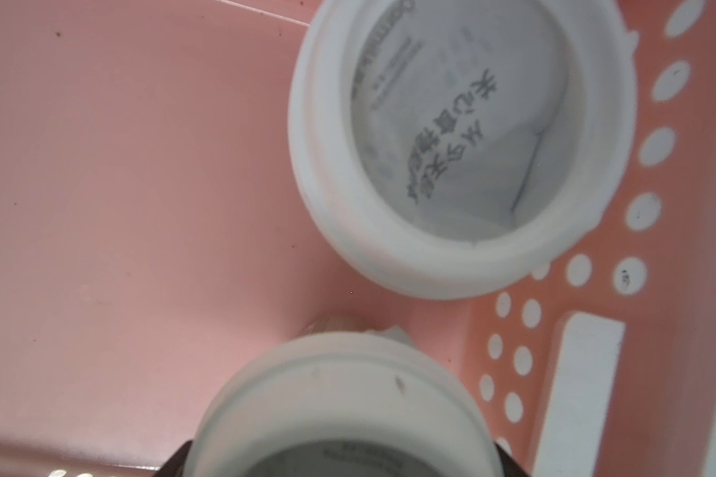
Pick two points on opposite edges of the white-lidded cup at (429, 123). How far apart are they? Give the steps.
True size ~ 6.9 cm
Edge pixels: (288, 123), (634, 123)
Apparent size = 634 - 288 = 346 px
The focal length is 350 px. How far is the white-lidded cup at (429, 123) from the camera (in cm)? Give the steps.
Depth = focal length * true size / apparent size = 350 * 6.9 / 346 = 7.0 cm
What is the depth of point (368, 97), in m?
0.07
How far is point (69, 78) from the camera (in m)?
0.13
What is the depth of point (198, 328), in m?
0.14
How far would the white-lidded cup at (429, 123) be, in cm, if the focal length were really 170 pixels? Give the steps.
Depth = focal length * true size / apparent size = 170 * 6.9 / 346 = 3.4 cm
